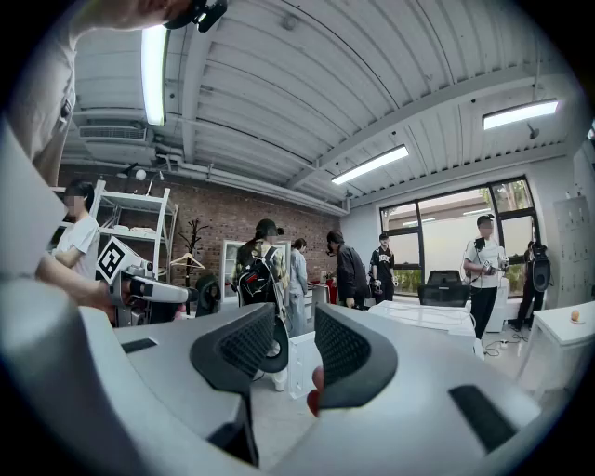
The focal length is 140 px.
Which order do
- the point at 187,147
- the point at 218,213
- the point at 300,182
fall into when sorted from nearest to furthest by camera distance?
1. the point at 187,147
2. the point at 218,213
3. the point at 300,182

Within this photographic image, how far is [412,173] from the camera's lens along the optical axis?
2.27m

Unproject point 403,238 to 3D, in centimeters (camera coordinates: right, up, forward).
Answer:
(253.5, -8.2, 289.4)

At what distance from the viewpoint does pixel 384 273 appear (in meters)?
2.37

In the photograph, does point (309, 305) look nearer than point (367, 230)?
Yes

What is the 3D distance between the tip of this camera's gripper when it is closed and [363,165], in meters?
2.15

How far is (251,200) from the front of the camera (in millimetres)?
2701

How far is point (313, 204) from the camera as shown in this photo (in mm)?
3271

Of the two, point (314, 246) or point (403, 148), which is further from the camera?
point (314, 246)

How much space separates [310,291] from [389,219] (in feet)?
8.70

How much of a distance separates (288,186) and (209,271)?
7.465 ft

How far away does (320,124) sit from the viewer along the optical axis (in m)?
1.52

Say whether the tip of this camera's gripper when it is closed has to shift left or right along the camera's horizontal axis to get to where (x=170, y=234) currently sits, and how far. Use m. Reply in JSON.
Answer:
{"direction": "left", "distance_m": 1.983}

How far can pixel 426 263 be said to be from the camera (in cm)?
241.5

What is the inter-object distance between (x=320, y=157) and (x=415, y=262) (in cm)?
302.1

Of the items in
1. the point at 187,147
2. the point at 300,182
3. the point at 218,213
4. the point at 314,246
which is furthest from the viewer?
the point at 314,246

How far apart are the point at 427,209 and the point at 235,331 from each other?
3.88 meters

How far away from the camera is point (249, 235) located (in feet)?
8.48

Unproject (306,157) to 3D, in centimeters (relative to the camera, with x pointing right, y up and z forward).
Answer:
(14.4, 132.1, 221.2)

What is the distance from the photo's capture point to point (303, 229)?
3.36 metres

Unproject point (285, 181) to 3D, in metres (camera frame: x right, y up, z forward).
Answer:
(-0.271, 1.206, 3.051)

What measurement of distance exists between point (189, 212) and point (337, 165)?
2737 millimetres

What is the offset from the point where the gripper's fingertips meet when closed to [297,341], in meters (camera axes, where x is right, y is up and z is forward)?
(0.004, -0.283, 0.274)

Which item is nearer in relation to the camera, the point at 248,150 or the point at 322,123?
the point at 322,123

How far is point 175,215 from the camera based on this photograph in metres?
1.82

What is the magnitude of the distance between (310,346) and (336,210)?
11.450 ft

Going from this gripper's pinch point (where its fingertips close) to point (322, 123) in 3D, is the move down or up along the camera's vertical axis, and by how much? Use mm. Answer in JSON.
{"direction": "up", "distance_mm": 1486}
